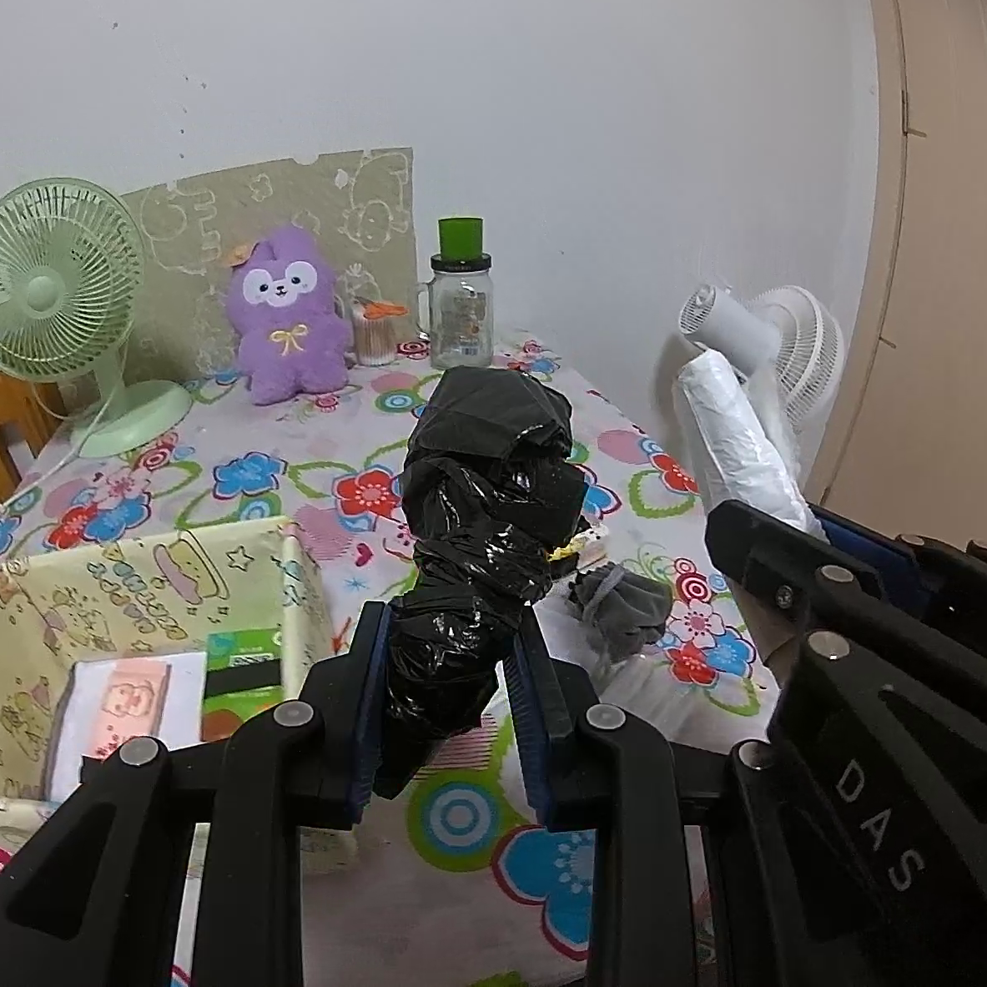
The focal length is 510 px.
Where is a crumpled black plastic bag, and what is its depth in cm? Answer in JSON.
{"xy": [487, 504], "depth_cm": 10.8}
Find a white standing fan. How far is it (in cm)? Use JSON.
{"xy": [771, 345], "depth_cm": 65.6}
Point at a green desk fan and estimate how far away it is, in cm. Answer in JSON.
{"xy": [49, 295], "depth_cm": 35.0}
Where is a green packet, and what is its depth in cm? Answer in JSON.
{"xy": [241, 671], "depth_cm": 24.3}
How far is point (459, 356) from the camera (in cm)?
60.4
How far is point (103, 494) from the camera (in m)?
0.439
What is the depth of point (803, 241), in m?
0.776
